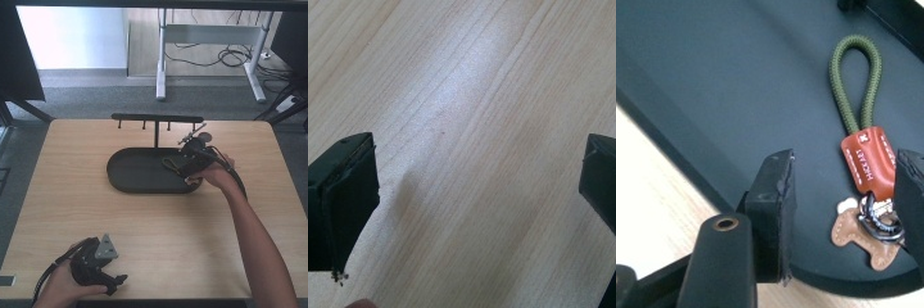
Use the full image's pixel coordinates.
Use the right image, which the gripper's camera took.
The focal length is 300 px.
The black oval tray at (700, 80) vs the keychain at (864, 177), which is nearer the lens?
Should be the keychain.
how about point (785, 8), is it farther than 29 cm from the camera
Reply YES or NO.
NO.
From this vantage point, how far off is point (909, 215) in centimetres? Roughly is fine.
8 cm, roughly.
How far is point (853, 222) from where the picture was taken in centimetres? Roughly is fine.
Roughly 16 cm.
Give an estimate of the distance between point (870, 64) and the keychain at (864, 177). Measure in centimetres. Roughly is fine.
Best guess: 7 cm.
